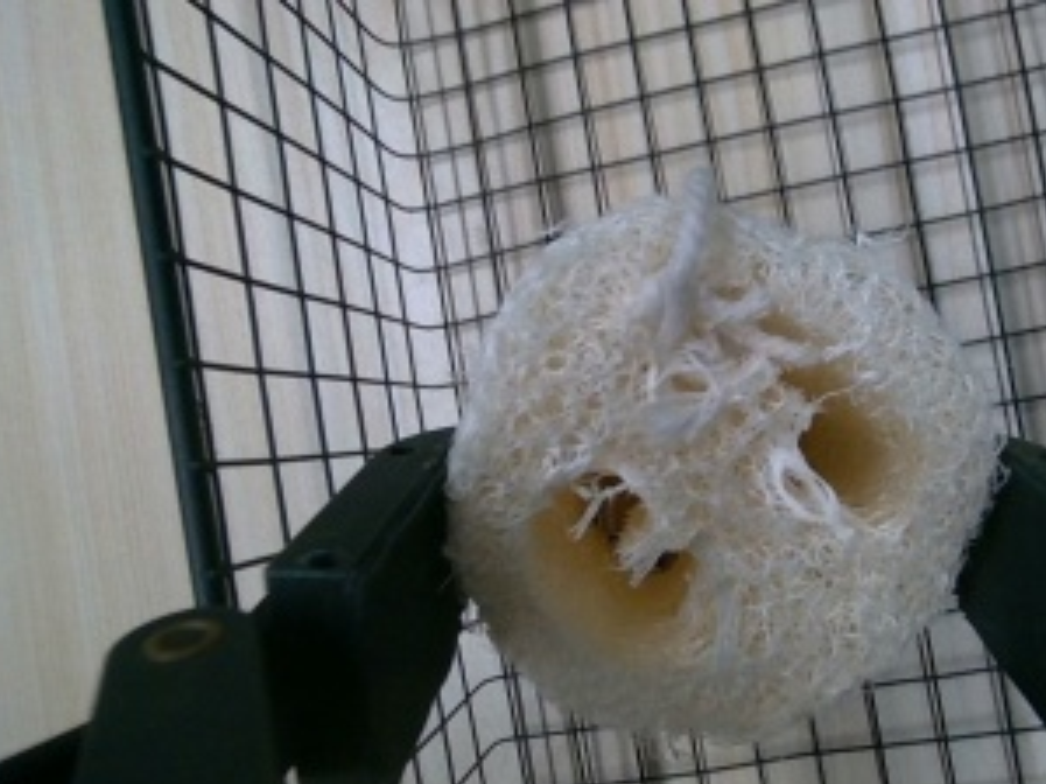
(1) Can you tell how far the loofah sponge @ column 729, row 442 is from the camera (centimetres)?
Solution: 7.7 cm
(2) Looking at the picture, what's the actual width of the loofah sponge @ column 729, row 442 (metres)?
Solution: 0.056 m
